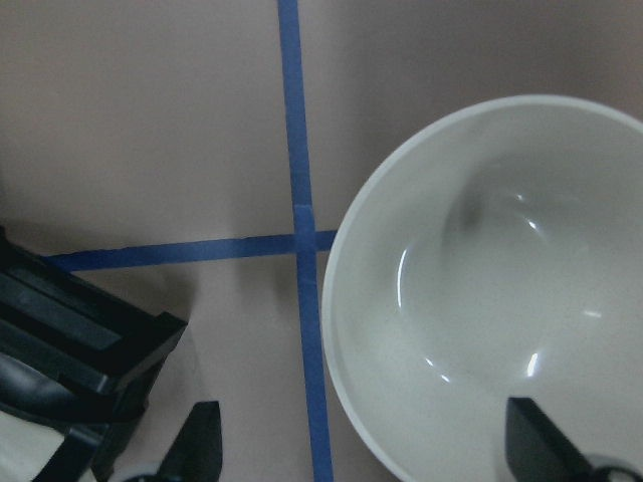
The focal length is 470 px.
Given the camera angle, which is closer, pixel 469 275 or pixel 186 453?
pixel 186 453

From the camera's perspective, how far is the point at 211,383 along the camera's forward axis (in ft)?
0.803

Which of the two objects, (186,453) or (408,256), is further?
(408,256)

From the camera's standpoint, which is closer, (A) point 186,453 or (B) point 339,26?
(A) point 186,453

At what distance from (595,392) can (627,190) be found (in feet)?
0.323

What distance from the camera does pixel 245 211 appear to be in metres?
0.234

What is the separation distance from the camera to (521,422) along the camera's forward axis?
12.7cm

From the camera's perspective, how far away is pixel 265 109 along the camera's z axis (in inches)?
9.08

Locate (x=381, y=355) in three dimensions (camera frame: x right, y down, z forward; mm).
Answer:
(24, 55, 221)

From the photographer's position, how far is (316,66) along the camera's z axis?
0.229 metres

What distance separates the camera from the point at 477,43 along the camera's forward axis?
228 millimetres

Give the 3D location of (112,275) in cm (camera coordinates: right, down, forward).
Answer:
(-11.0, 1.8, 23.7)

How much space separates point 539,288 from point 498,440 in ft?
0.241

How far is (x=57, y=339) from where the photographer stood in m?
0.185

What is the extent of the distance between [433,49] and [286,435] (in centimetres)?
21.0

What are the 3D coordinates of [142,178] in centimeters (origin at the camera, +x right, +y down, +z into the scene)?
(-9.3, -3.0, 23.2)

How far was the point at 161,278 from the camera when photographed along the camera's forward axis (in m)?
0.237

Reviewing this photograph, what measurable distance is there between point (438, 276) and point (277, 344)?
89 mm

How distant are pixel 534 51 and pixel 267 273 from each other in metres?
0.171

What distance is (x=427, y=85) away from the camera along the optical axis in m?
0.230

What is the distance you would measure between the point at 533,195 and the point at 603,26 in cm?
9.4
